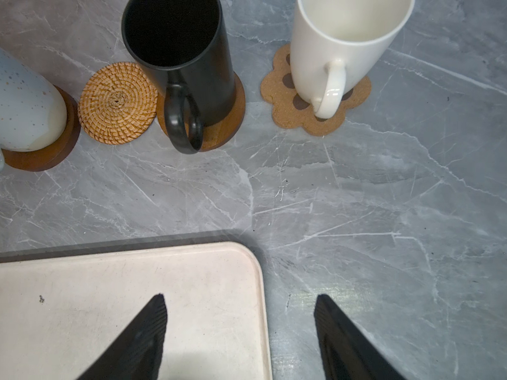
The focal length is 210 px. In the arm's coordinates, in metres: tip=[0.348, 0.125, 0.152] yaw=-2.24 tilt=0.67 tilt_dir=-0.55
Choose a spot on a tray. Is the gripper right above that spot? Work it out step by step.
Tray: at (253, 263)
Going straight down, the gripper lands at: (257, 265)
Gap right in the image ≈ -0.005 m
Gap up in the image ≈ 0.001 m
Image right, in the arm's axes = (cos(yaw), sin(yaw)) = (cos(-2.24), sin(-2.24)) = (-0.620, -0.784)
Image up, in the arm's axes = (-sin(yaw), cos(yaw)) = (0.784, -0.620)
Move = gap right × image right + gap up × image up = -0.005 × (-0.620, -0.784) + 0.001 × (0.784, -0.620) = (0.004, 0.003) m
Target = tip + move = (0.348, 0.125) + (0.004, 0.003) = (0.352, 0.128) m
Distance to move = √(0.004² + 0.003²) = 0.005 m
Lined up (within 0.02 m)? 0.005 < 0.02, so yes
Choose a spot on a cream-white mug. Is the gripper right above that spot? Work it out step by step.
Cream-white mug: at (342, 48)
Going straight down, the gripper lands at: (257, 265)
Gap right in the image ≈ 0.065 m
Gap up in the image ≈ 0.152 m
Image right, in the arm's axes = (cos(yaw), sin(yaw)) = (cos(-2.24), sin(-2.24)) = (-0.620, -0.784)
Image up, in the arm's axes = (-sin(yaw), cos(yaw)) = (0.784, -0.620)
Move = gap right × image right + gap up × image up = 0.065 × (-0.620, -0.784) + 0.152 × (0.784, -0.620) = (0.079, -0.145) m
Target = tip + move = (0.348, 0.125) + (0.079, -0.145) = (0.427, -0.020) m
Distance to move = √(0.079² + (-0.145)²) = 0.165 m
Lined up (within 0.02 m)? 0.165 ≥ 0.02, so no
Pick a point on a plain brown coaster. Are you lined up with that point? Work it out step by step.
Plain brown coaster: at (230, 122)
Going straight down, the gripper lands at: (257, 265)
Gap right in the image ≈ -0.032 m
Gap up in the image ≈ 0.150 m
Image right, in the arm's axes = (cos(yaw), sin(yaw)) = (cos(-2.24), sin(-2.24)) = (-0.620, -0.784)
Image up, in the arm's axes = (-sin(yaw), cos(yaw)) = (0.784, -0.620)
Move = gap right × image right + gap up × image up = -0.032 × (-0.620, -0.784) + 0.150 × (0.784, -0.620) = (0.137, -0.068) m
Target = tip + move = (0.348, 0.125) + (0.137, -0.068) = (0.485, 0.057) m
Distance to move = √(0.137² + (-0.068)²) = 0.153 m
Lined up (within 0.02 m)? 0.153 ≥ 0.02, so no
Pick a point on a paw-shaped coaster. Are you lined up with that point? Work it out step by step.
Paw-shaped coaster: at (282, 95)
Going straight down, the gripper lands at: (257, 265)
Gap right in the image ≈ 0.030 m
Gap up in the image ≈ 0.181 m
Image right, in the arm's axes = (cos(yaw), sin(yaw)) = (cos(-2.24), sin(-2.24)) = (-0.620, -0.784)
Image up, in the arm's axes = (-sin(yaw), cos(yaw)) = (0.784, -0.620)
Move = gap right × image right + gap up × image up = 0.030 × (-0.620, -0.784) + 0.181 × (0.784, -0.620) = (0.123, -0.136) m
Target = tip + move = (0.348, 0.125) + (0.123, -0.136) = (0.471, -0.011) m
Distance to move = √(0.123² + (-0.136)²) = 0.183 m
Lined up (within 0.02 m)? 0.183 ≥ 0.02, so no
